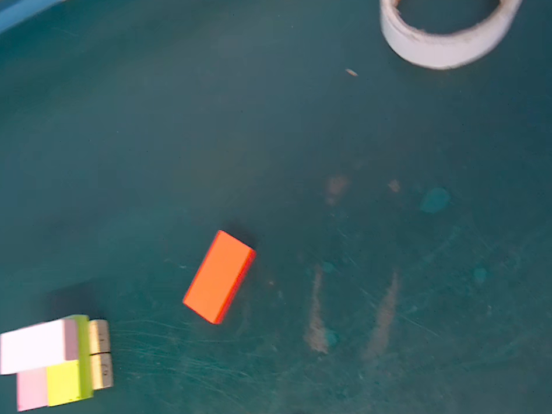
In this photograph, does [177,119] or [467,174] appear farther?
[177,119]

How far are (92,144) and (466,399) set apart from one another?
363 mm

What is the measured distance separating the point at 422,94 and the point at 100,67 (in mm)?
305

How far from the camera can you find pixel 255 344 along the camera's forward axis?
0.285 metres

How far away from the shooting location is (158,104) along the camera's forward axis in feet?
1.197

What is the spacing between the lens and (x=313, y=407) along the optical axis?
0.265 metres

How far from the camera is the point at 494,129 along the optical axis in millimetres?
285

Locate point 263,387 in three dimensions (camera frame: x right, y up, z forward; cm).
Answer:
(-1.0, -12.2, 27.6)

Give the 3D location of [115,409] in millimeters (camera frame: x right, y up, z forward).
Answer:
(-129, -151, 298)

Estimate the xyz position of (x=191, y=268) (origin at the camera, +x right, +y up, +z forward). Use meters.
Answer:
(-0.070, -0.047, 0.314)

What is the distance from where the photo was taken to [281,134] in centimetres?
32.5

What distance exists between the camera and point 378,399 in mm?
257

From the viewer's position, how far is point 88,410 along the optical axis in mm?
304

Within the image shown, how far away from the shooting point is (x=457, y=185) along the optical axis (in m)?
0.281

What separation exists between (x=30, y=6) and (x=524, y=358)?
1.829 ft

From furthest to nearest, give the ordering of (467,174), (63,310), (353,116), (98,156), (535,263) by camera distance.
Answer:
(98,156), (63,310), (353,116), (467,174), (535,263)

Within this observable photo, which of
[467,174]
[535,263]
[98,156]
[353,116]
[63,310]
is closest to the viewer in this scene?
[535,263]

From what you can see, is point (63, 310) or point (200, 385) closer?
point (200, 385)

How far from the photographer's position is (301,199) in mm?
306

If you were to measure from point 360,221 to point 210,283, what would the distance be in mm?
118

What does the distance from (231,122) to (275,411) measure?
0.217 meters

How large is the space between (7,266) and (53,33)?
0.792 ft

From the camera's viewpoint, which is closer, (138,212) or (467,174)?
(467,174)
